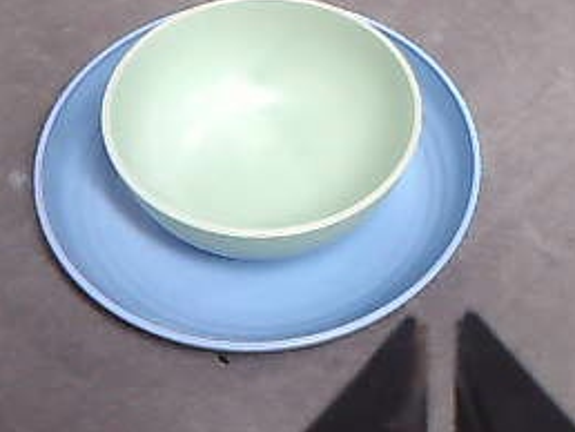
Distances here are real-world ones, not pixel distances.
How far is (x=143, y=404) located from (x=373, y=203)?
0.12 m

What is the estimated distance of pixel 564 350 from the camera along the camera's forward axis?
1.454 ft

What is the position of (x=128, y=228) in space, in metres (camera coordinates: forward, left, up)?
(0.475, 0.070, -0.005)

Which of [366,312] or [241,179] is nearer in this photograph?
[366,312]

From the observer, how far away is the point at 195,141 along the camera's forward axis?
511 mm

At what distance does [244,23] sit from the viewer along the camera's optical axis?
49.6cm

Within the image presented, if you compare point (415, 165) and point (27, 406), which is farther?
point (415, 165)

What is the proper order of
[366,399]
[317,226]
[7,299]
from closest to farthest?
[366,399], [317,226], [7,299]

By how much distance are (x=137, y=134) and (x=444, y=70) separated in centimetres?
16.4

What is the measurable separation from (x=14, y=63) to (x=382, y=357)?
0.46 meters

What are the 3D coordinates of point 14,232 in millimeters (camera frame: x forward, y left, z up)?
(482, 120, -6)

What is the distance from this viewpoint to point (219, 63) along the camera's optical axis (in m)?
0.50

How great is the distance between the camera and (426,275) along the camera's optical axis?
44.7 centimetres

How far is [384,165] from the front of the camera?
1.525 feet

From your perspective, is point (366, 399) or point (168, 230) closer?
point (366, 399)

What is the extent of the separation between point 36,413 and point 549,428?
0.37m

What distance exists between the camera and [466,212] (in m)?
0.46

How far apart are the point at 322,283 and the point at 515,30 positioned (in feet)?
0.65

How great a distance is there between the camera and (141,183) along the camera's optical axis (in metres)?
0.48

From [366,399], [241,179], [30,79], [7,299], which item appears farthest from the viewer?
[30,79]

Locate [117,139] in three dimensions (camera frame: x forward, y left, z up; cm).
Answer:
(46.8, 7.5, 3.5)

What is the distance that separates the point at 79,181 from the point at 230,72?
0.09 m

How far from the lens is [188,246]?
0.47 m
